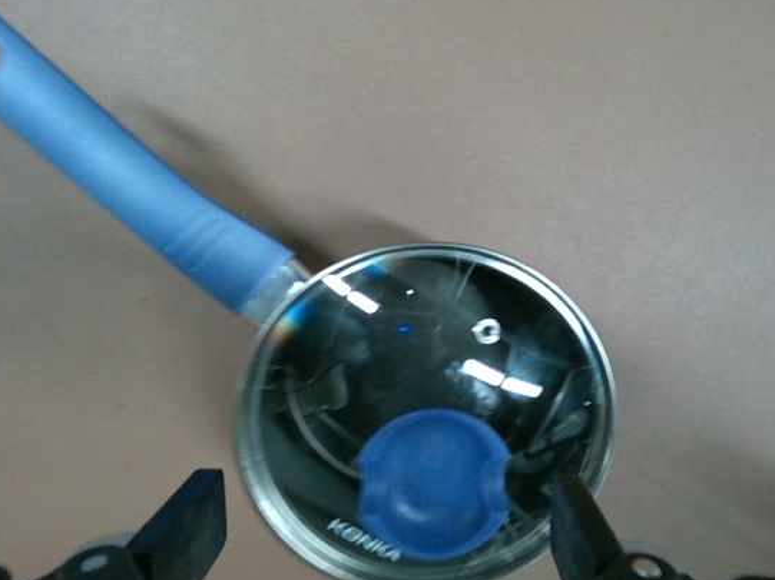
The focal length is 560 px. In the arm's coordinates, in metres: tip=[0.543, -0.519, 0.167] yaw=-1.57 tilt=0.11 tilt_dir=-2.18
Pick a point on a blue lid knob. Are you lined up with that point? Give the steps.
Blue lid knob: pixel (434, 500)
Spot straight below the gripper: (386, 453)
Offset right in the image ≈ 0.017 m
Offset up in the image ≈ -0.019 m
Image right, in the arm's axes = (cos(yaw), sin(yaw)) = (cos(-1.57), sin(-1.57)) = (0.001, -1.000)
Image up, in the arm's axes = (-sin(yaw), cos(yaw)) = (1.000, 0.001)
Move = offset right * image right + offset up * image up = 0.017 * (0.001, -1.000) + (-0.019) * (1.000, 0.001) = (-0.019, -0.017) m
New position = tip + move = (0.543, -0.519) + (-0.019, -0.017) = (0.524, -0.536) m
Length of the move = sqrt((-0.019)^2 + (-0.017)^2) = 0.025 m
Lined up (within 0.02 m)? 0.025 >= 0.02, so no
